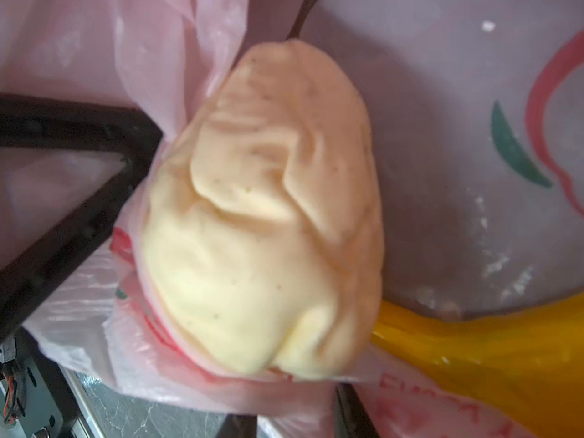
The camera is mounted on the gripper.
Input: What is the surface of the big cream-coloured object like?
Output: It is smooth but lumpy, with deep folds and a few small dark specks.
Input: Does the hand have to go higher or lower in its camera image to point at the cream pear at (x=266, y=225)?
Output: Up.
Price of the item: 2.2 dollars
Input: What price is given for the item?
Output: The item's price is given as 2.2 dollars.
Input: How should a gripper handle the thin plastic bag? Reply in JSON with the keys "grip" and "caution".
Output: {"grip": "pinch a loose fold gently", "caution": "pull slowly so the thin plastic does not tear or tip out the things resting on it"}
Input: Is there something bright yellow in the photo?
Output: Yes, at the lower right.
